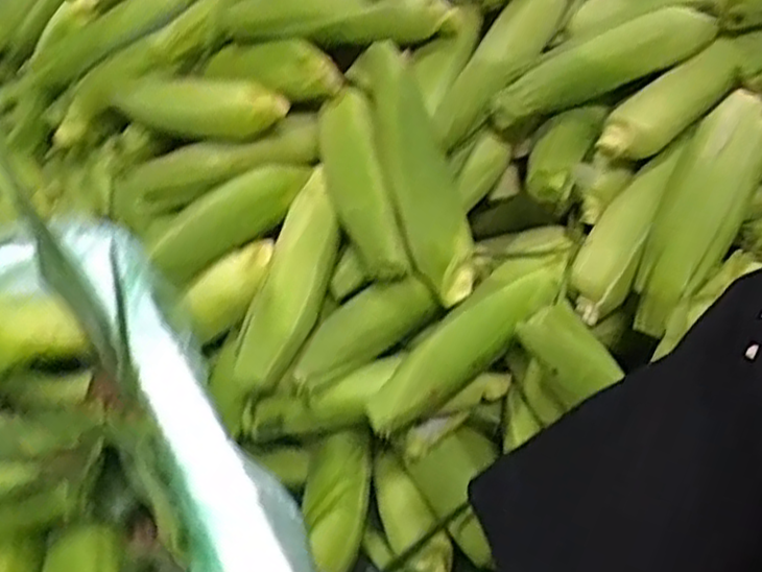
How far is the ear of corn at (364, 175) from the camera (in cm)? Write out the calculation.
Endpoints: (343, 89), (392, 278)
Real size ≈ 18.3 cm
Size in pixels = √((392 − 343)² + (278 − 89)²) = 195 px
Focal length ≈ 790 px
Distance = focal length × real size ÷ size in pixels = 790 × 18.3 ÷ 195 = 74.1 cm
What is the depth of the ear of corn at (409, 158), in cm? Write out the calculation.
Endpoints: (374, 44), (459, 302)
Real size ≈ 25.0 cm
Size in pixels = √((459 − 374)² + (302 − 44)²) = 272 px
Distance = focal length × real size ÷ size in pixels = 790 × 25.0 ÷ 272 = 72.6 cm
